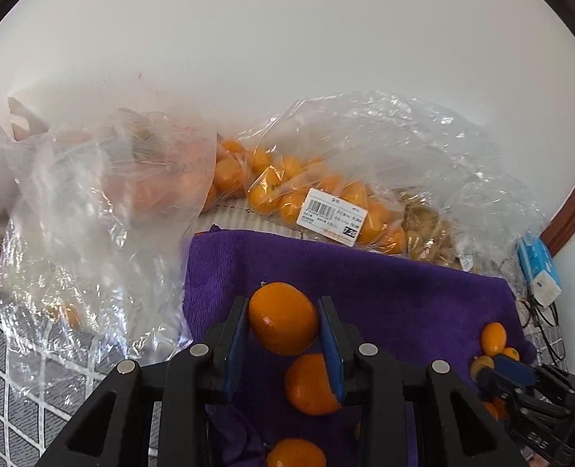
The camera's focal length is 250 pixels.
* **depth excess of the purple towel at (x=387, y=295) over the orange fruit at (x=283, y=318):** 9.3 centimetres
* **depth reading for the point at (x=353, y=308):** 18.2 centimetres
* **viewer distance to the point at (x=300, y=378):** 11.7 centimetres
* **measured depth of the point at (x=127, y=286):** 13.0 centimetres
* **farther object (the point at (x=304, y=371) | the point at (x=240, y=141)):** The point at (x=240, y=141)
